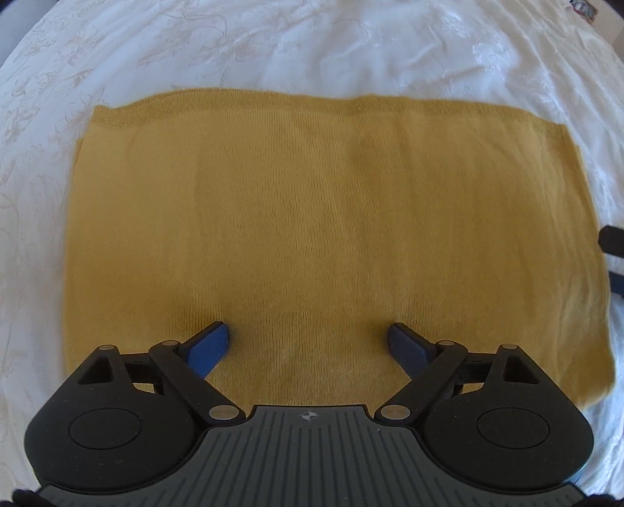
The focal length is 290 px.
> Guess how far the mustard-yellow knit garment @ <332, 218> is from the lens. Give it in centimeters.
15.1 centimetres
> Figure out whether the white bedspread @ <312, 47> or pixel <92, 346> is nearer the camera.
pixel <92, 346>
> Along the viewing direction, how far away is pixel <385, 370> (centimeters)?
13.4 centimetres
